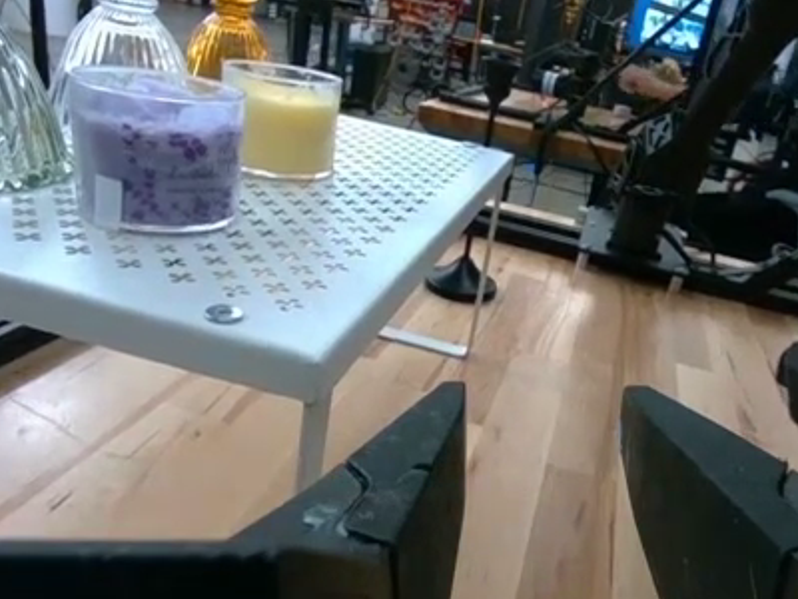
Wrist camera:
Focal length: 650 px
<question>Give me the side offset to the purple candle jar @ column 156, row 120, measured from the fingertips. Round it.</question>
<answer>5 in to the left to line up with the purple candle jar @ column 156, row 120.</answer>
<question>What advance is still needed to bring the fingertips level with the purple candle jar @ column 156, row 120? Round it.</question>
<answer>Roughly 5 in ahead of the tips.</answer>
